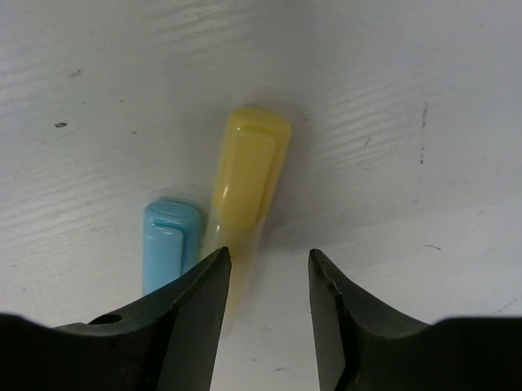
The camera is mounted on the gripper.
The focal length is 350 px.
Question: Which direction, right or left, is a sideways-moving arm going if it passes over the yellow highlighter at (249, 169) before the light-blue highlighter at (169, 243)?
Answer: left

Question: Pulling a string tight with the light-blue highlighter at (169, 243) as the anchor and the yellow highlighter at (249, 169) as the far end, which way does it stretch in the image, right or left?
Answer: right

